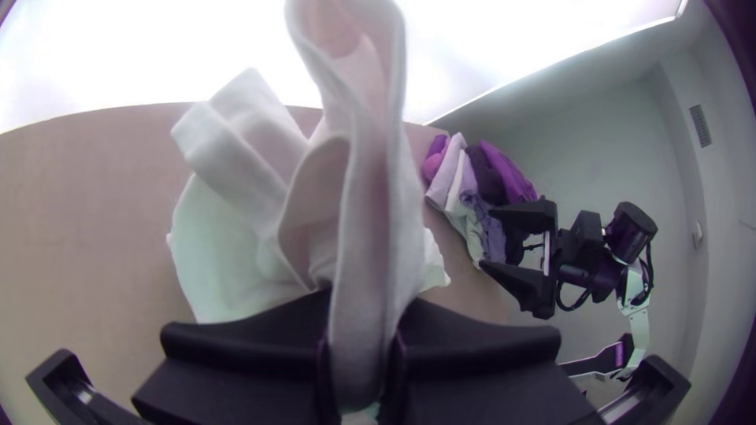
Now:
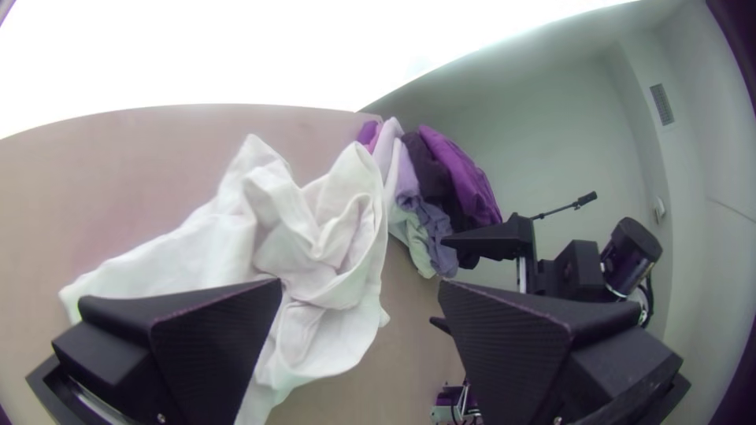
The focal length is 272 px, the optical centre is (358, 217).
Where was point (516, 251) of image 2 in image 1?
[543, 225]
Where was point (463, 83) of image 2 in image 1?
[521, 104]
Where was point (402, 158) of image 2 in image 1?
[465, 165]
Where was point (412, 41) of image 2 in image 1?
[474, 68]
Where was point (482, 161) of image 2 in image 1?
[539, 183]
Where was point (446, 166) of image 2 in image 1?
[498, 172]
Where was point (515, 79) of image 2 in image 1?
[568, 101]
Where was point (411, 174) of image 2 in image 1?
[472, 177]
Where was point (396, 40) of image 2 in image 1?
[461, 67]
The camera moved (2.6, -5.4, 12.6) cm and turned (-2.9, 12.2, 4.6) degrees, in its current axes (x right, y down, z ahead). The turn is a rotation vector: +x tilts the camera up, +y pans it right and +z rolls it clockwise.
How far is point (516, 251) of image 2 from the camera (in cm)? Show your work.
Match in image 1: (543, 225)
Lens distortion: too large to triangulate
Depth ≈ 24.0 cm
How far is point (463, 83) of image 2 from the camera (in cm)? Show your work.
Match in image 1: (521, 104)
Lens distortion: too large to triangulate
Depth ≈ 142.9 cm
